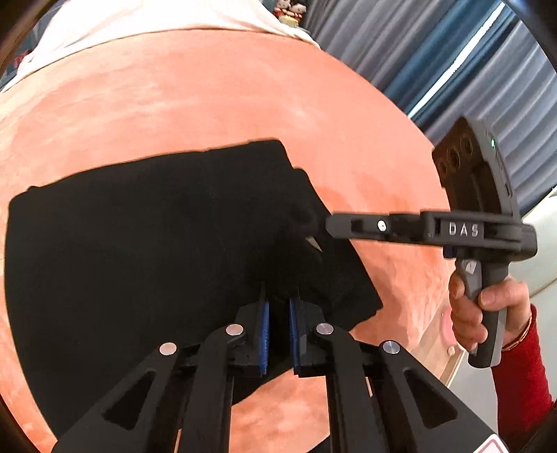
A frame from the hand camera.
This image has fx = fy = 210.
Query: Given the spot at (x=129, y=171) and the spot at (x=321, y=399), return the one closer to the camera. Use a full sentence.
Result: The spot at (x=129, y=171) and the spot at (x=321, y=399) differ in depth, and the closer of them is the spot at (x=321, y=399).
Query: I want to know how far the spot at (x=126, y=234) is from the camera. (in m) Use a full sentence.
Result: The estimated depth of the spot at (x=126, y=234) from the camera is 0.152 metres.
Query: distance camera the spot at (x=361, y=328)
(in m) Use a full sentence.
Result: The spot at (x=361, y=328) appears at a camera distance of 0.195 metres.
Query: Depth estimate for the spot at (x=411, y=131), please. (in m) Use a full sentence.
Result: The camera is separated from the spot at (x=411, y=131) by 0.606 metres.
Query: From this vantage point, how far off is the spot at (x=158, y=139)? (in m) Use a full sentence.
Result: Measured from the camera, the spot at (x=158, y=139) is 0.218 metres away.
Query: Depth reading at the spot at (x=153, y=203)? (in m) Use a full sentence.
Result: In this image, the depth of the spot at (x=153, y=203) is roughly 0.169 metres.
Query: How far does the spot at (x=153, y=203) sit from the spot at (x=321, y=399)? (in m) Use a full sentence.
Result: The straight-line distance between the spot at (x=321, y=399) and the spot at (x=153, y=203) is 0.228 metres.
Query: Find the real distance, not the image one, between the spot at (x=411, y=131) and the spot at (x=129, y=171). (in m) Use a full sentence.
Result: The direct distance between the spot at (x=411, y=131) and the spot at (x=129, y=171) works out to 0.822 metres.
